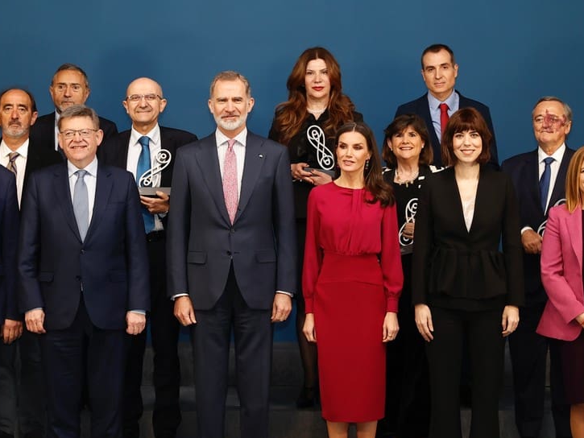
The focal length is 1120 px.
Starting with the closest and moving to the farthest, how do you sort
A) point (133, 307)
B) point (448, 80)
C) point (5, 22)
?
point (133, 307), point (448, 80), point (5, 22)

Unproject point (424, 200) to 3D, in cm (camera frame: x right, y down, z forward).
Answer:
(54, -7, 453)

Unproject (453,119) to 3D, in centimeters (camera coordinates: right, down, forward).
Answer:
(66, -41, 455)

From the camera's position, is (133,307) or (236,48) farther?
(236,48)

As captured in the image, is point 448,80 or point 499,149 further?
point 499,149

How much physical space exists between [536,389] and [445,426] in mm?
660

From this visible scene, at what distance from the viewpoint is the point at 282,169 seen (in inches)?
180

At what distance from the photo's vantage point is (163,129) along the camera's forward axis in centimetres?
509

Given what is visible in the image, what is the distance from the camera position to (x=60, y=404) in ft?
14.7

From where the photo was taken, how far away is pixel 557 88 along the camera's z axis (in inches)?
259

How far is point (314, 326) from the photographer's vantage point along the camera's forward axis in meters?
4.61

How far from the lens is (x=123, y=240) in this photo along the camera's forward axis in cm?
452

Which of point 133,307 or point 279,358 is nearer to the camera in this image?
point 133,307

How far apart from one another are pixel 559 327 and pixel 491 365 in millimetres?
337

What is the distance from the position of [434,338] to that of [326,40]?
8.45 feet

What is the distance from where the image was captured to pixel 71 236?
4.42 metres

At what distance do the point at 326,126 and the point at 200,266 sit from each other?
945 mm

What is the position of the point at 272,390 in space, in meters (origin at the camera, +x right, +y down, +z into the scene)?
(-0.10, 0.88, 5.75)

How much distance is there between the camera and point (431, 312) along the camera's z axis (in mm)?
4546

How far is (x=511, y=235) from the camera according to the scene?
14.8 feet

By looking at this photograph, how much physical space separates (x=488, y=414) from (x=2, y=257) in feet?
6.76

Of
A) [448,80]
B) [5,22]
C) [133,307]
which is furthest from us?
[5,22]

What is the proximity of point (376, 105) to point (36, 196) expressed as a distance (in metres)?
2.71
